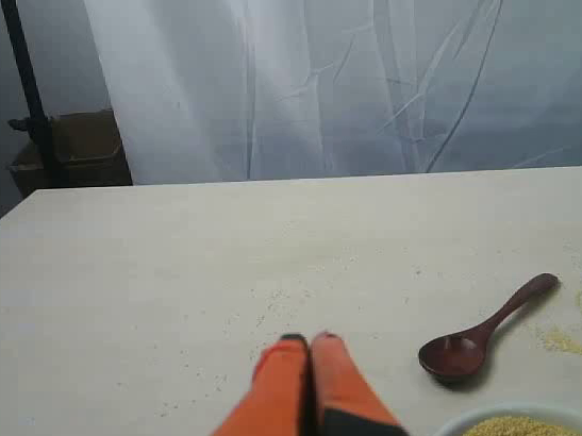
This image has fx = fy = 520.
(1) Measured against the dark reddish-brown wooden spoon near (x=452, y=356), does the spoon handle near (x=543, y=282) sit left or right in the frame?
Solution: Right
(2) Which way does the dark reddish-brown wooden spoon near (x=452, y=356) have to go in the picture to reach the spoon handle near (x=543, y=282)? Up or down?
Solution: Up
